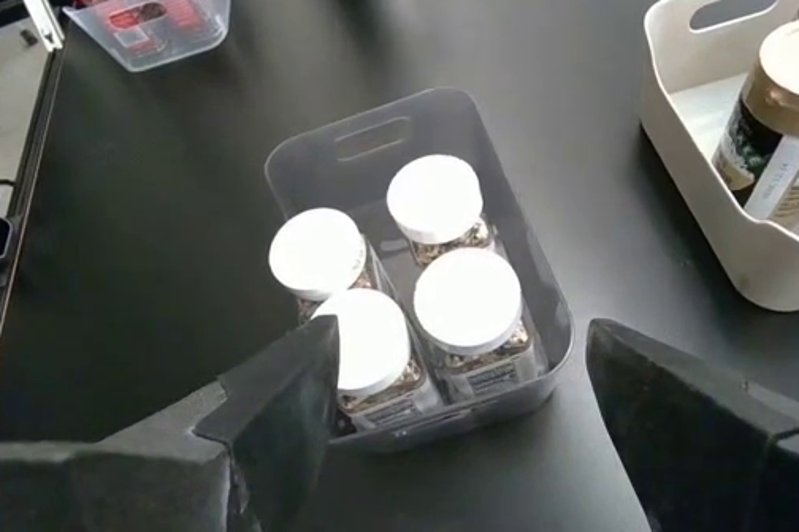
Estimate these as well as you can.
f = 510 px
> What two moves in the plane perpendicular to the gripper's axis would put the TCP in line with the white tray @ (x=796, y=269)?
right by 17.4 centimeters, then down by 4.2 centimeters
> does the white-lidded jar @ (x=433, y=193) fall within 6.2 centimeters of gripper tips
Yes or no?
no
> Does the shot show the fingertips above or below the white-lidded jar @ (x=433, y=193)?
below
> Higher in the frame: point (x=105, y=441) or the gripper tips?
the gripper tips
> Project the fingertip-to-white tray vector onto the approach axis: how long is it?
~13.4 centimeters
